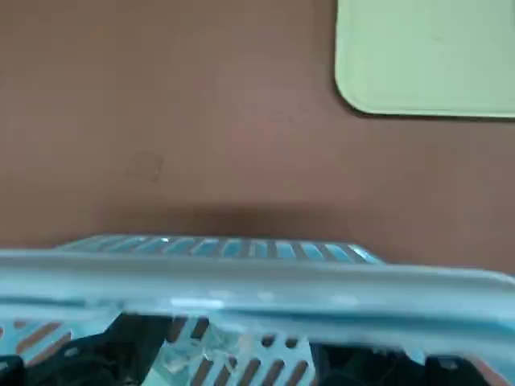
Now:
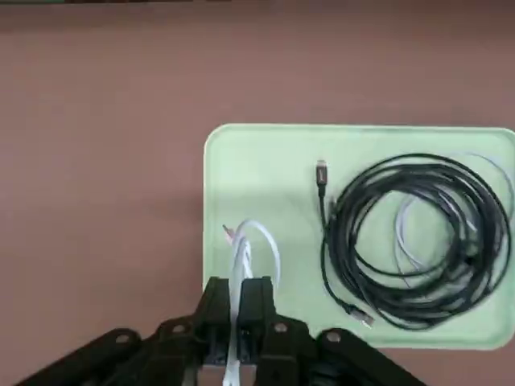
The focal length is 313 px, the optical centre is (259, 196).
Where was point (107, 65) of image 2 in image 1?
out of view
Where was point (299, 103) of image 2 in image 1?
out of view
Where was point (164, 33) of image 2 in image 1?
out of view
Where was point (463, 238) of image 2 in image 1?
out of view
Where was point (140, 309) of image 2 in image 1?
[232, 70]
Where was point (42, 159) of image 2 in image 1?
out of view
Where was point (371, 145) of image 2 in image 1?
out of view
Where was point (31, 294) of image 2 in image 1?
[62, 49]
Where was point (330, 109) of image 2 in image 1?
out of view
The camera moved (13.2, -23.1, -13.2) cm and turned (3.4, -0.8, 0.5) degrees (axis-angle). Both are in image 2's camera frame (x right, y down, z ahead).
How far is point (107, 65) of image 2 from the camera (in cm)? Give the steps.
Same point in image 1: out of view, so can't triangulate
Depth ≈ 37.7 cm
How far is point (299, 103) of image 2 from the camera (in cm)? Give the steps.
Same point in image 1: out of view, so can't triangulate
Depth ≈ 37.4 cm
